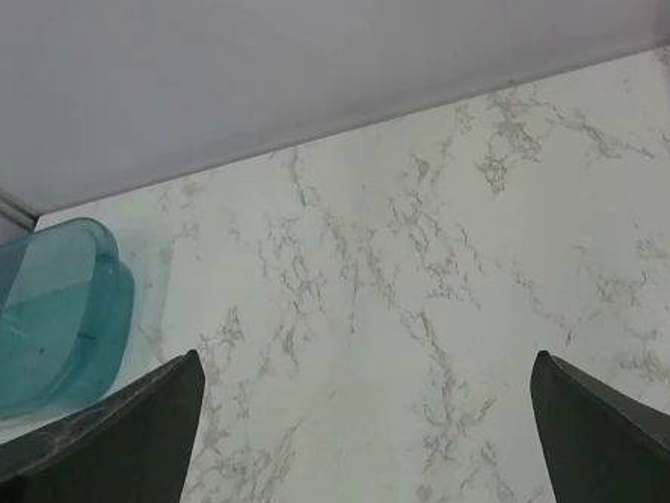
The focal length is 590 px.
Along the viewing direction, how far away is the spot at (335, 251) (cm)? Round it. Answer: It's roughly 64 centimeters from the lens.
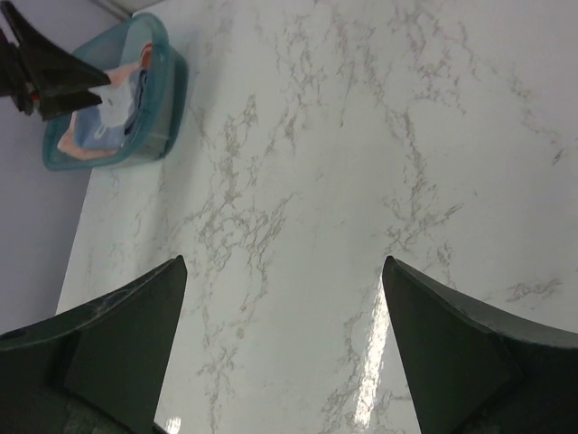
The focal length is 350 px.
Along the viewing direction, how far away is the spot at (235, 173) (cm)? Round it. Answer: It's roughly 49 centimeters from the lens.
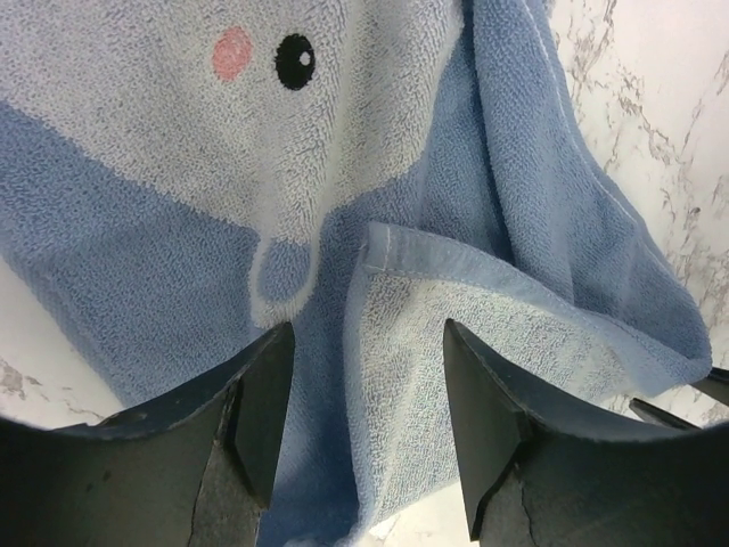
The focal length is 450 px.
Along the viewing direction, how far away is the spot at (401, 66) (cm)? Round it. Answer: It's roughly 15 centimeters from the lens.
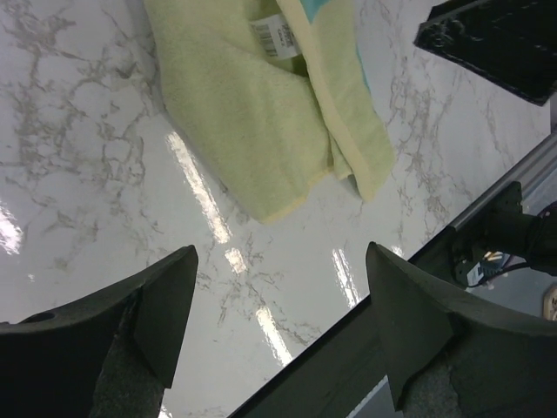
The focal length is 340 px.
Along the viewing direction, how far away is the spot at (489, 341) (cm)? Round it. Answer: It's roughly 6 centimeters from the lens.
